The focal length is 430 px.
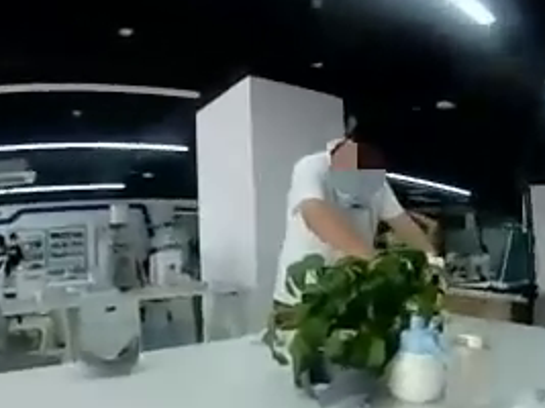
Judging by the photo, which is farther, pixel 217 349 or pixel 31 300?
pixel 31 300

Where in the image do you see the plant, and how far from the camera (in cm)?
(356, 311), 76.0 cm

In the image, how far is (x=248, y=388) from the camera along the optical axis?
829mm

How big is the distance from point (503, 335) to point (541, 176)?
13.116 feet

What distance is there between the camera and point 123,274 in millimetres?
3281

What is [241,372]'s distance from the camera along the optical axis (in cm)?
94.8

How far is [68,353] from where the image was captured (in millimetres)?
2208

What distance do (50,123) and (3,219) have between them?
1.40 m

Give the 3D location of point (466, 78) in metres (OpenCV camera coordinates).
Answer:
(1.771, -1.245, 3.597)

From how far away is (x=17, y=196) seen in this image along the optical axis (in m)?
4.55

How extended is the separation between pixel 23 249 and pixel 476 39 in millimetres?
4977

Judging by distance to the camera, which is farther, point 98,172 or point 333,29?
point 98,172

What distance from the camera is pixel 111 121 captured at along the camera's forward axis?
14.032 feet

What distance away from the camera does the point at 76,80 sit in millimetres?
3230

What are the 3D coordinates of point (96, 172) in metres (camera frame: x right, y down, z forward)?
(-2.085, -0.458, 4.935)

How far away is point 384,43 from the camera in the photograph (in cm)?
324.8

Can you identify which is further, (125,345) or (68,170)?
(68,170)

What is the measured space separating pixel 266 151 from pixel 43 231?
9.670 ft
